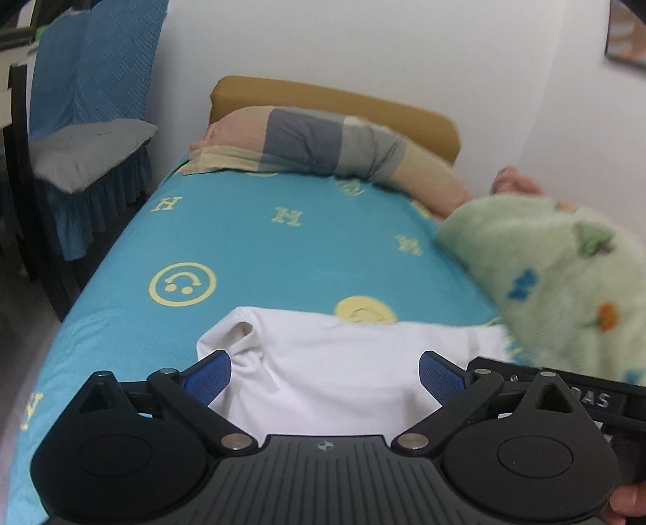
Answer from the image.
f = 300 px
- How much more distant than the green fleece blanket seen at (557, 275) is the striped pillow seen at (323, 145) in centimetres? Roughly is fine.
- It's 25 centimeters deeper.
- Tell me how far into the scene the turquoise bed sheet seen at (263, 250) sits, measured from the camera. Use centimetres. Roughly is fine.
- Roughly 37 centimeters.
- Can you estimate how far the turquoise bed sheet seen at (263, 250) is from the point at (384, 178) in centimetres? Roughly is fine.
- 38 centimeters
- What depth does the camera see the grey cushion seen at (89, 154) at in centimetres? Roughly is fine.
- Depth: 49 centimeters.
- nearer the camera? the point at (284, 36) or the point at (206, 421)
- The point at (206, 421) is in front.
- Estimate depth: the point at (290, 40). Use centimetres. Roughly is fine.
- 75 centimeters or so.
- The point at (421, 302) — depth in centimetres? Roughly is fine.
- It's 36 centimeters away.
